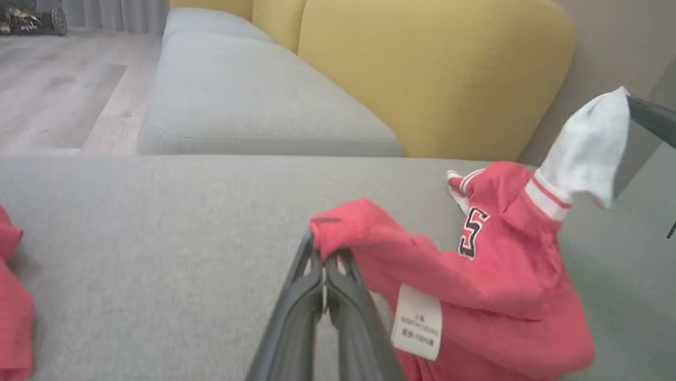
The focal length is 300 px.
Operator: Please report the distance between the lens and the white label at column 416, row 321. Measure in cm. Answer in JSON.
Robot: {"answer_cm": 11.7}
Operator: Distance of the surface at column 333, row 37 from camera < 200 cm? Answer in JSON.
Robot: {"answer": true}
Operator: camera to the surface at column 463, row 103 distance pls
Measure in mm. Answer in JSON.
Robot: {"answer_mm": 651}
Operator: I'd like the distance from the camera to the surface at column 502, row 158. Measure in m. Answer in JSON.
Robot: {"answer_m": 0.773}
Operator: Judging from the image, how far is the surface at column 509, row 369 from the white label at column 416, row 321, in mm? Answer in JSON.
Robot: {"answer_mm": 101}
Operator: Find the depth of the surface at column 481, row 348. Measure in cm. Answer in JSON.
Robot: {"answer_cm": 14.4}
